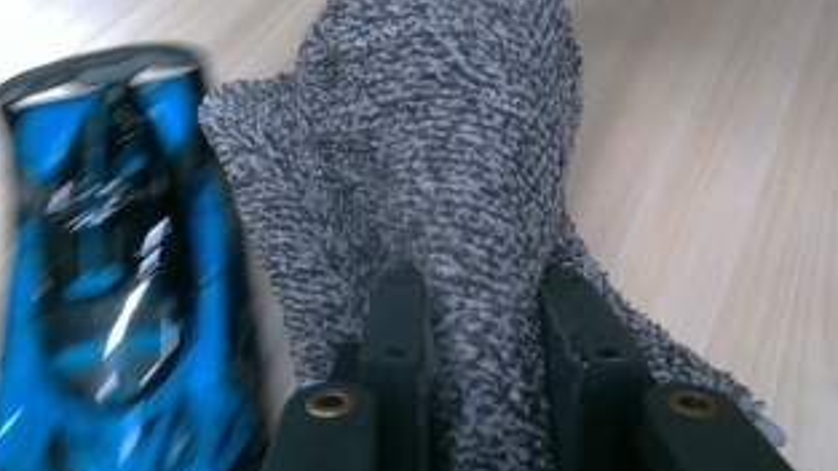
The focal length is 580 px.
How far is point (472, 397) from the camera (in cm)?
7.8
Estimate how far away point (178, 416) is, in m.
0.147
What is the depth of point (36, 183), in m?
0.172
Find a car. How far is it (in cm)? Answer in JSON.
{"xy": [121, 402], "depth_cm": 14.6}
